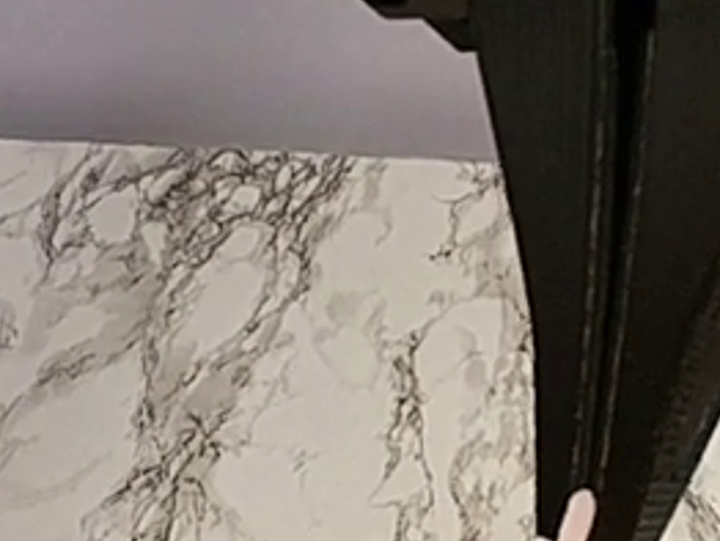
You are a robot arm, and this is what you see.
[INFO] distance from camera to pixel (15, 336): 595 mm
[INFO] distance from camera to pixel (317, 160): 681 mm
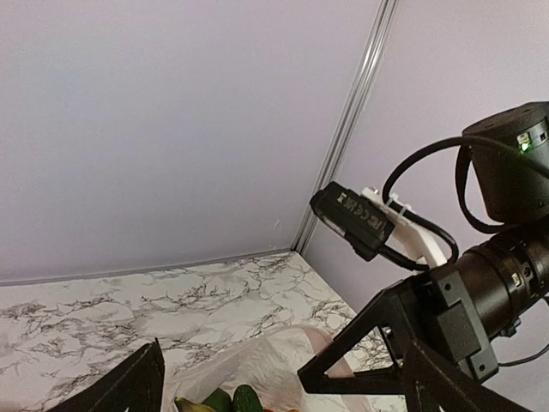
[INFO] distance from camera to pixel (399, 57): 598 mm
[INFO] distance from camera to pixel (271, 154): 661 mm
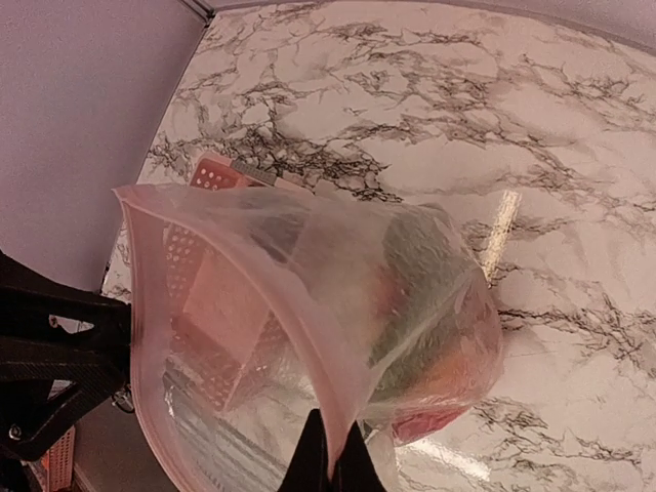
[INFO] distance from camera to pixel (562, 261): 318 mm
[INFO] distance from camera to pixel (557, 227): 326 mm
